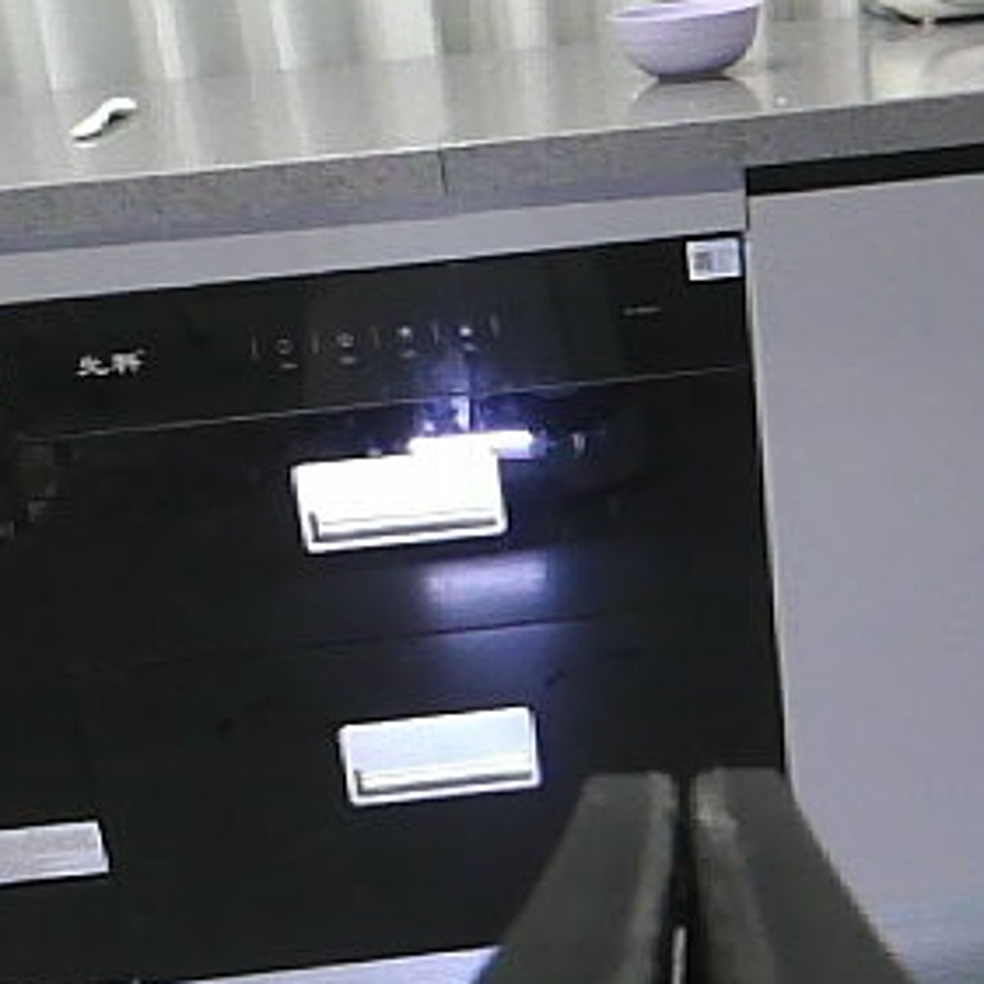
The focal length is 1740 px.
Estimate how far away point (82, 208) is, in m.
1.310
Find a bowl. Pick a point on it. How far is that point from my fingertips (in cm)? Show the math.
Where the fingertips would meet: at (691, 903), depth: about 12.0 cm
Bowl: at (677, 40), depth: about 147.9 cm
Ahead = object depth - fingertip depth = 147.9 - 12.0 = 135.9 cm
Right of the fingertips: about -1.1 cm
Down from the fingertips: about -39.3 cm
Total distance = sqrt(ahead^2 + right^2 + down^2) = sqrt(135.9^2 + (-1.1)^2 + (-39.3)^2) = 141.5 cm
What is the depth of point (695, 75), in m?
1.511
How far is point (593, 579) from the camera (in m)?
1.453
